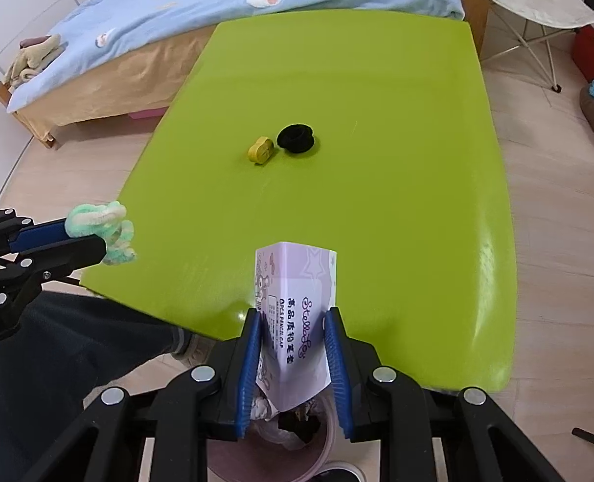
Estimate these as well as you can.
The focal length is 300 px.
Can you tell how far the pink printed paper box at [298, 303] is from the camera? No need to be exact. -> About 11 centimeters.
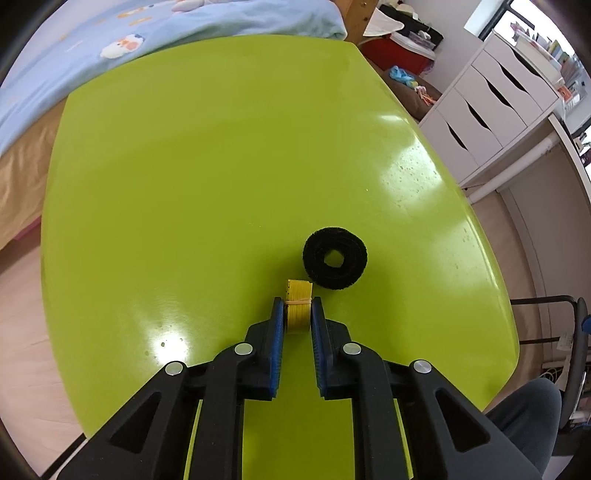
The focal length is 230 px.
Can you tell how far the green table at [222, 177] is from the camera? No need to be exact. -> About 15 centimeters.
